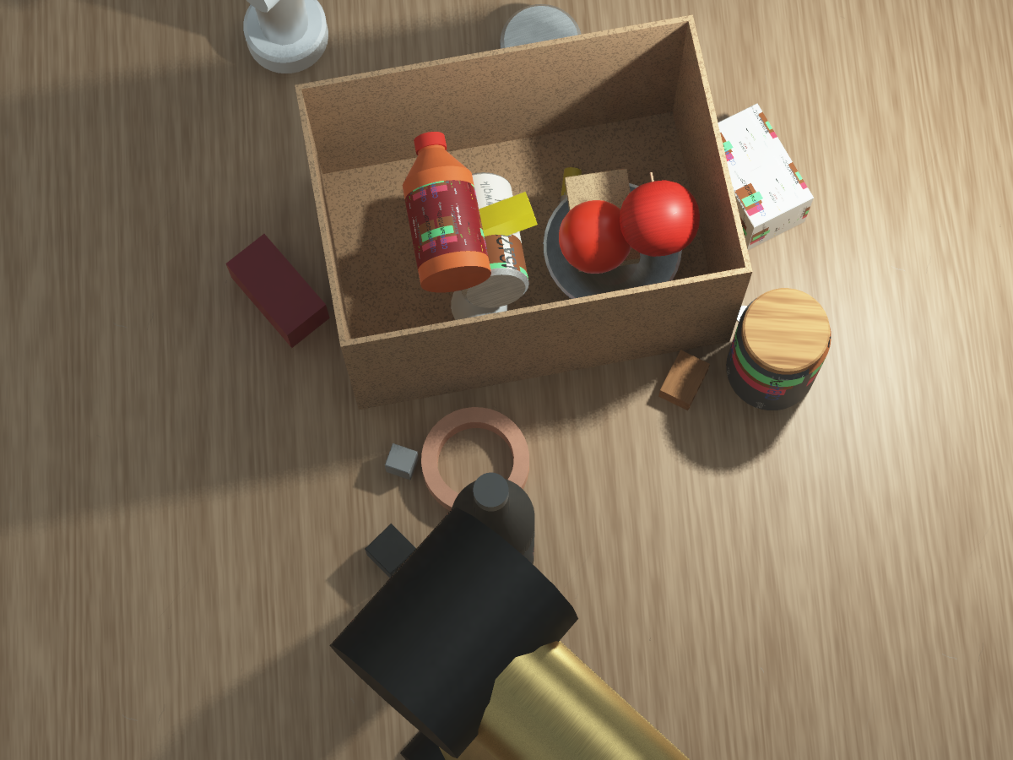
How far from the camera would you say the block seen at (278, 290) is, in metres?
2.1 m.
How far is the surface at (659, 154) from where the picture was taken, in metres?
2.2 m.
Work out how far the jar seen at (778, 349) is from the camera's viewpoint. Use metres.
2.0 m.
